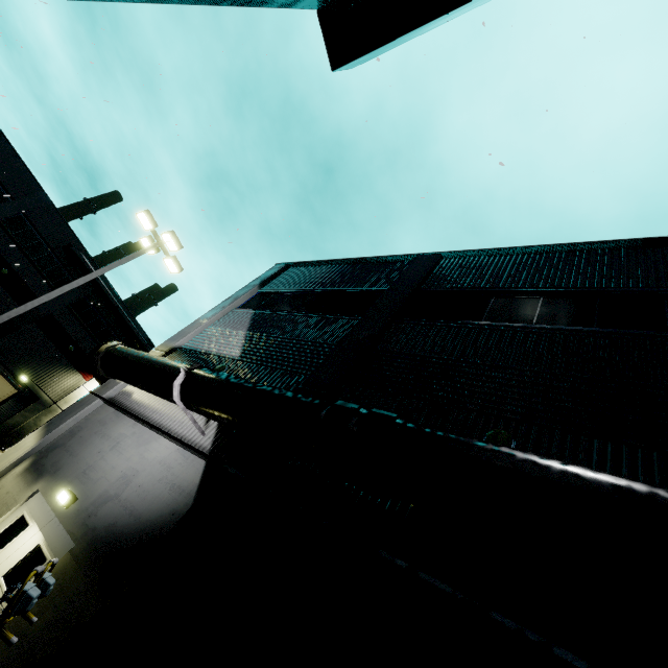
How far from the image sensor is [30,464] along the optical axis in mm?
9398

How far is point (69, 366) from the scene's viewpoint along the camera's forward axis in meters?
31.6

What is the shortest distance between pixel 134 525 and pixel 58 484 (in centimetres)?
341

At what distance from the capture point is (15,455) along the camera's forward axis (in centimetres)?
966

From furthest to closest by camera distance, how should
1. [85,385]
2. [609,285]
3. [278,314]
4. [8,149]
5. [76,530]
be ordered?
1. [85,385]
2. [8,149]
3. [278,314]
4. [609,285]
5. [76,530]

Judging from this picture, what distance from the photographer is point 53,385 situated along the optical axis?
101 ft

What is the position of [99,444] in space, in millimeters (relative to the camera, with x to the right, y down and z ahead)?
(-6457, 3034, 9203)

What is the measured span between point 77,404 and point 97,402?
2.66ft

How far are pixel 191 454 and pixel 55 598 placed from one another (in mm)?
3032

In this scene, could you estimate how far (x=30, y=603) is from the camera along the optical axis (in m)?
3.15

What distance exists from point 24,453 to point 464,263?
14815 millimetres

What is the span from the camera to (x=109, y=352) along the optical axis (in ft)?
34.2

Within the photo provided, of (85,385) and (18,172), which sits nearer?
(18,172)

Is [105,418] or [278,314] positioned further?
[278,314]

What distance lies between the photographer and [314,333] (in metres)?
10.7

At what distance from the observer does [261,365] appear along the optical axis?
1002 centimetres

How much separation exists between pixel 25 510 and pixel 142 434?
113 inches

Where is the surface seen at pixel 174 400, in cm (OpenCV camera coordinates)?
(-361, 150, 757)

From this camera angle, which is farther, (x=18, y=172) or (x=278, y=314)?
(x=18, y=172)

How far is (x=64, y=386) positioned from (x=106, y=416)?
28108 mm

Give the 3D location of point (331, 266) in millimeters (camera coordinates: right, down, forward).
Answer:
(-120, -3108, 15422)

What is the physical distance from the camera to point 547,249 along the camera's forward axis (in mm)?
10312

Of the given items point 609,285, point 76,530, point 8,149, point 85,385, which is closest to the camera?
point 76,530
